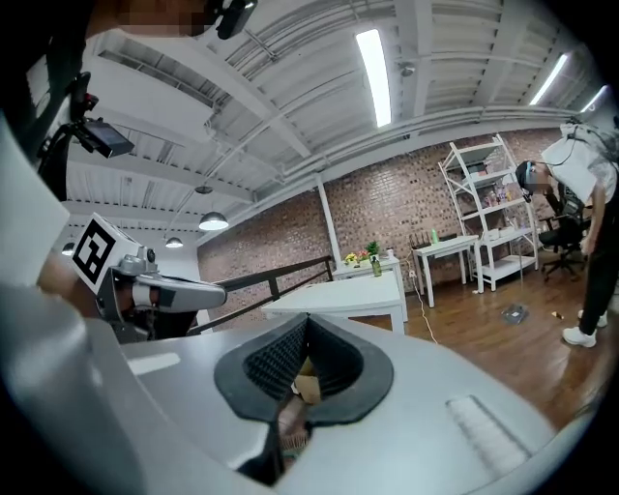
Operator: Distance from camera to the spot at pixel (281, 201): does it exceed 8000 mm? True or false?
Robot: False.
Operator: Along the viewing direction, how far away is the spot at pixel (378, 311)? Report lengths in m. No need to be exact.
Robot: 0.56 m.
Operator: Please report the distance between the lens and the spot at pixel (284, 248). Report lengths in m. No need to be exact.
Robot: 3.09 m.
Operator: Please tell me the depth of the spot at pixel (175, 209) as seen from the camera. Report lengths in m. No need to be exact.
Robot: 3.01 m.
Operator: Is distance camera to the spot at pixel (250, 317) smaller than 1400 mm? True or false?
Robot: False.
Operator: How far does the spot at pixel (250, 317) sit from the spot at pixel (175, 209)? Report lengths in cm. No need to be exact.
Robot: 350 cm.
